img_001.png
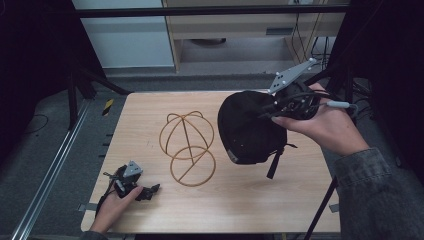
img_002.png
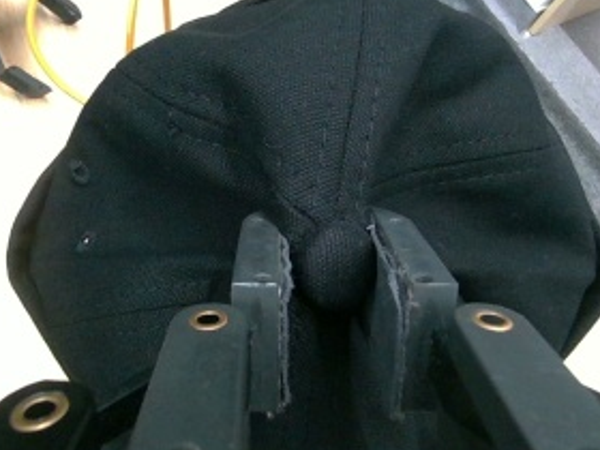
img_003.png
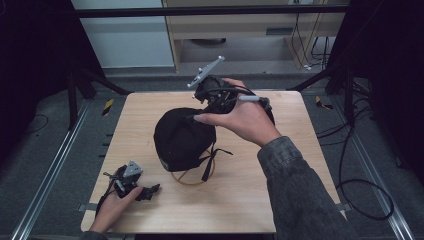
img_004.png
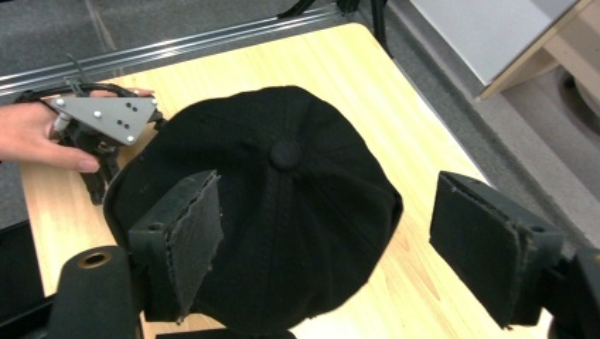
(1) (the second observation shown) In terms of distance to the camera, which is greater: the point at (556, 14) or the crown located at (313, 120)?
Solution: point at (556, 14)
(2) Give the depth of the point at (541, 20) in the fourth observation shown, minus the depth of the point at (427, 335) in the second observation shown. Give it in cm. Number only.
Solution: 103.3
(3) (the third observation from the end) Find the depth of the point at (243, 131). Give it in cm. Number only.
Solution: 9.8
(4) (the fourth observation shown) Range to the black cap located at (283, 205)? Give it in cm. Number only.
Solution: 15.3
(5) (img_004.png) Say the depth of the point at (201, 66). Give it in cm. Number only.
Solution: 50.0
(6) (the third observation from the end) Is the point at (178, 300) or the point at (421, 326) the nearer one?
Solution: point at (421, 326)
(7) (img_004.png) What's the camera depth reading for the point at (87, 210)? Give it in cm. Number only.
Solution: 37.1
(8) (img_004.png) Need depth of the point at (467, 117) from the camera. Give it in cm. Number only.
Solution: 137.4
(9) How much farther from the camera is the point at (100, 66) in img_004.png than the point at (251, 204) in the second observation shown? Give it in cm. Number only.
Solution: 110.5
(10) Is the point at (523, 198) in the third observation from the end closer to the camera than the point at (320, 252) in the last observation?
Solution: Yes.
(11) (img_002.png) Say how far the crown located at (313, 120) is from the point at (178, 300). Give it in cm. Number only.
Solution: 4.9
